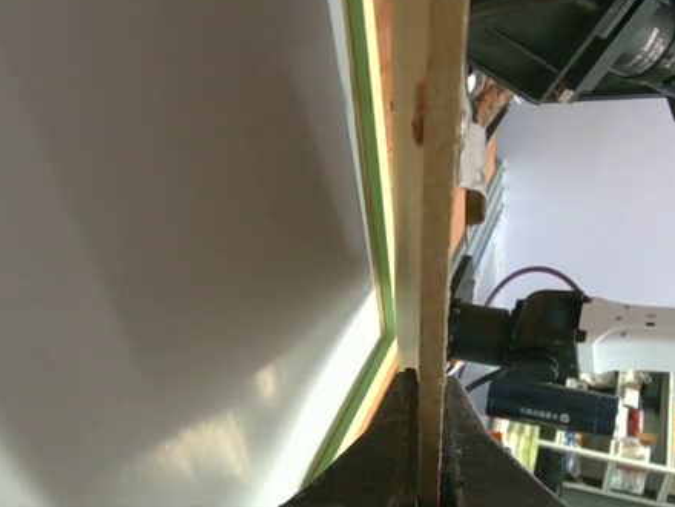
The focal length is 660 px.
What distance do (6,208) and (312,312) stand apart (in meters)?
0.211

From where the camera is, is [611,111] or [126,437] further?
[611,111]

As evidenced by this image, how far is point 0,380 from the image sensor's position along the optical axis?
0.679 feet

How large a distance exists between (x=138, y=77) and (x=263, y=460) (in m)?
0.207

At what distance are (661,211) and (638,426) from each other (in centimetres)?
418.2

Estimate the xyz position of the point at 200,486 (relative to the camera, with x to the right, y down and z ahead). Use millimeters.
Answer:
(-62, 107, 308)

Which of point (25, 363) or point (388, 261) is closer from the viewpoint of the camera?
point (25, 363)

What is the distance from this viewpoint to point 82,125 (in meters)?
0.225

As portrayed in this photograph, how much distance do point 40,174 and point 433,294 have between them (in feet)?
0.537

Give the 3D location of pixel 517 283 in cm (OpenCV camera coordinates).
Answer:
(28.8, 4.7, 103.1)

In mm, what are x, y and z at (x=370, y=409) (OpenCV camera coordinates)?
(24, 111, 467)

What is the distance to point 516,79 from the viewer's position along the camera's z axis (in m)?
0.397

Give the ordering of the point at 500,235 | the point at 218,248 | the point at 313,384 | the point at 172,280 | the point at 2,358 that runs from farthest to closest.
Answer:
the point at 500,235, the point at 313,384, the point at 218,248, the point at 172,280, the point at 2,358

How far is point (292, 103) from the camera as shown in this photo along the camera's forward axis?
34.2cm

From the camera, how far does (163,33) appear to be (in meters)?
0.253

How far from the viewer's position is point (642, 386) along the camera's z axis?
15.244 feet

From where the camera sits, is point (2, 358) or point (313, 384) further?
point (313, 384)

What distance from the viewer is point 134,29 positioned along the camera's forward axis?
240 mm

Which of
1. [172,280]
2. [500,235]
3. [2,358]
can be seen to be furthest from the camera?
[500,235]

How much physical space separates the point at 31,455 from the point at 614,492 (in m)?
4.787

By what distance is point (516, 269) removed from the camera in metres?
1.015

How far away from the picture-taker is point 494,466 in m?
0.087

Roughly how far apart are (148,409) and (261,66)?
15.7 cm
